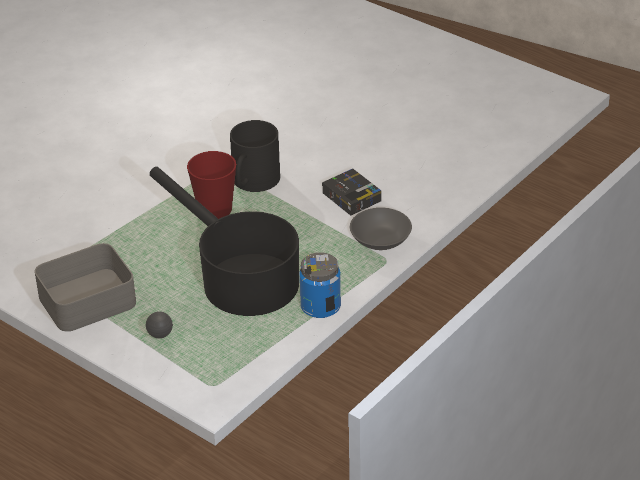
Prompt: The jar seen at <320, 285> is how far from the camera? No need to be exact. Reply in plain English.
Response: Close to 2.8 m.

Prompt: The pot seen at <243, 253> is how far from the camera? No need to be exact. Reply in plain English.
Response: Close to 3.0 m.

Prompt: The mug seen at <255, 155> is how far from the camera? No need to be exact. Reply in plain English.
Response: Close to 3.1 m.

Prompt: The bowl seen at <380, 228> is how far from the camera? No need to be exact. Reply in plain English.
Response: Close to 3.0 m.

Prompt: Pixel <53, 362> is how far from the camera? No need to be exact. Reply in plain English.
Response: Close to 4.1 m.

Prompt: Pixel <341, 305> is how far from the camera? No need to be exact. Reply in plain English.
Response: Close to 2.9 m.

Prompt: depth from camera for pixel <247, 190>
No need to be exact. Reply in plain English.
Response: Roughly 3.1 m.

